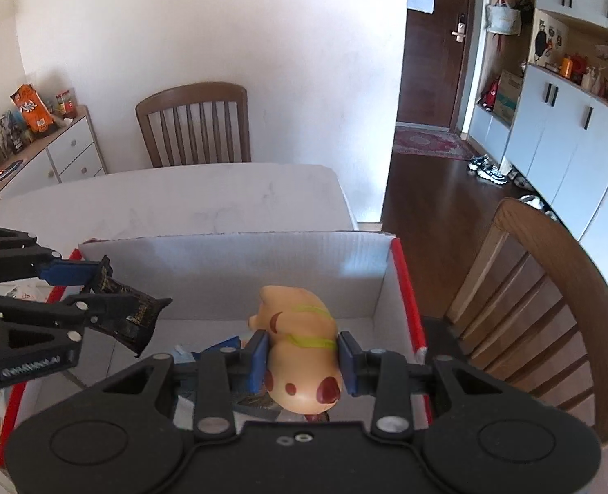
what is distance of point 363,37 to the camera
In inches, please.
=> 34.1
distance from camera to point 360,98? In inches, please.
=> 40.6
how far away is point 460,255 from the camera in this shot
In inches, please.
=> 55.8
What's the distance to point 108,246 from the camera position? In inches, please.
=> 8.7
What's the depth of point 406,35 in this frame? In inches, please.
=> 80.4
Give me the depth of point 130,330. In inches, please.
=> 7.1
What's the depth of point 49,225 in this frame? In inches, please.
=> 16.8
